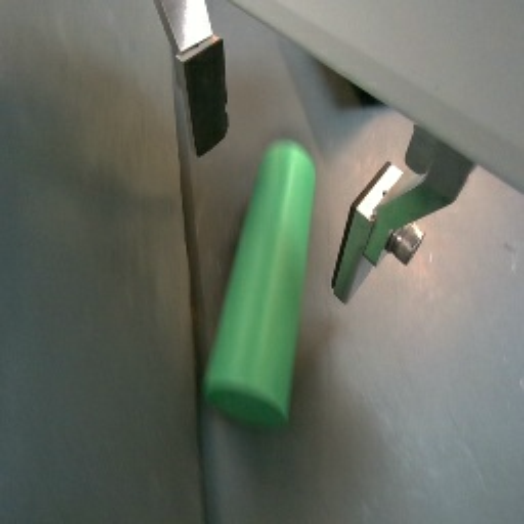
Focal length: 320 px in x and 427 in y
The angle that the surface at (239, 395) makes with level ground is 87°.
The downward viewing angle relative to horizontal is 54°.
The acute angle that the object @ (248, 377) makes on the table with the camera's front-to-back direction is 11°.
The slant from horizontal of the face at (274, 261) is 9°.
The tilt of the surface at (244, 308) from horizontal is 14°.
